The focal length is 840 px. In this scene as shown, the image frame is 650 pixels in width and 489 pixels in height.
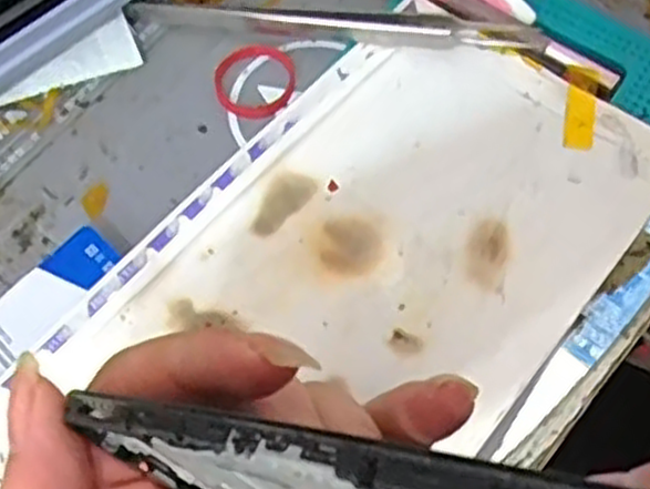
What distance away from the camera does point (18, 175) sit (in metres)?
0.290

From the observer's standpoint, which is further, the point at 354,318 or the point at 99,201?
the point at 99,201

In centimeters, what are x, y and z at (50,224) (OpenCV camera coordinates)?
(-9.1, -0.7, 28.1)

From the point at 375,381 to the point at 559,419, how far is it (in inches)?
2.34

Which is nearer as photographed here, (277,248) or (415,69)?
(277,248)

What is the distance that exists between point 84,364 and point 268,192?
0.254 feet

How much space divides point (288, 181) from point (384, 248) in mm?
39

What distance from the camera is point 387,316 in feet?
0.840

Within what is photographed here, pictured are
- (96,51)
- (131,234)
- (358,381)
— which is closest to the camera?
(358,381)

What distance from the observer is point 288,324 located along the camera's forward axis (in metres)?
0.255

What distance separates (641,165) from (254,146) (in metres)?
0.129

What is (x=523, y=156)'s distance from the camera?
0.283m

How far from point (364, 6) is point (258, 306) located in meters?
0.137

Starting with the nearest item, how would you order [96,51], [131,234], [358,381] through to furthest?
[358,381] < [131,234] < [96,51]

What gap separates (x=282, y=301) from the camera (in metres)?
0.258

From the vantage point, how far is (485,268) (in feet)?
0.860

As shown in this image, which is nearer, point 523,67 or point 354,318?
point 354,318

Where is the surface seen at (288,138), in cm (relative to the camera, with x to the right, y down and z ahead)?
(-1.2, -3.6, 28.3)

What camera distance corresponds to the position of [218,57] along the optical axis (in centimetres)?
31.2

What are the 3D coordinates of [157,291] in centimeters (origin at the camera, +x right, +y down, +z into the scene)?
(-5.1, 1.4, 26.0)

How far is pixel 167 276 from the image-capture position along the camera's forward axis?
0.857 ft

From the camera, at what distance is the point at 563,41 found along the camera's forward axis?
309 millimetres

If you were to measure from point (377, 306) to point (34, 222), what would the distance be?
0.386 ft
